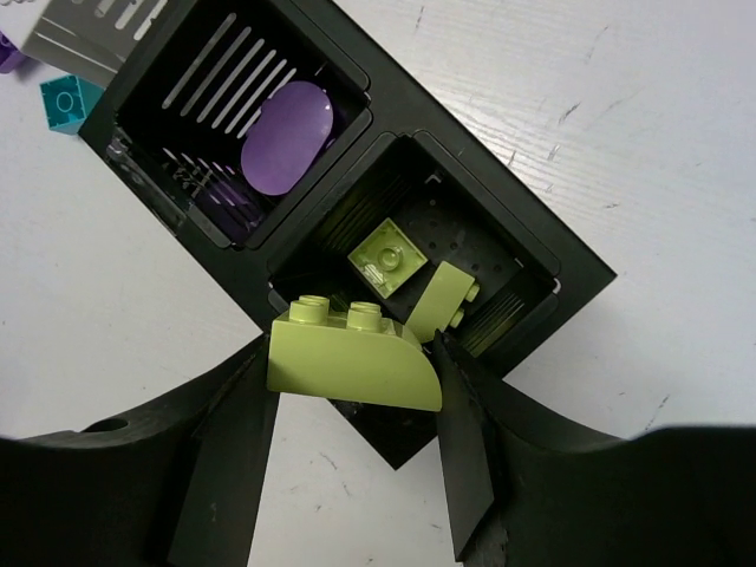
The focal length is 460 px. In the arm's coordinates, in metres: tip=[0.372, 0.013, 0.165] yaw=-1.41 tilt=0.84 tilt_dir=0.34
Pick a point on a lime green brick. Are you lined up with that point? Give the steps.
Lime green brick: at (386, 259)
Where the gripper would land if it went straight down: (358, 341)
Error right in the image ≈ -0.010 m (measured in the arm's xy plane; from this camera angle, the point appears right of the landing spot)
Error up in the image ≈ 0.027 m
Image right, in the arm's axes = (cos(yaw), sin(yaw)) = (cos(-1.41), sin(-1.41)) = (0.160, -0.987)
Image up, in the arm's axes = (-sin(yaw), cos(yaw)) = (0.987, 0.160)
Move = error right · image right + error up · image up = -0.010 · (0.160, -0.987) + 0.027 · (0.987, 0.160) = (0.025, 0.014) m
Target = tip + move = (0.372, 0.013) + (0.025, 0.014) = (0.397, 0.027) m
Distance to move = √(0.025² + 0.014²) = 0.029 m
Lined up (within 0.02 m)? 0.029 ≥ 0.02, so no
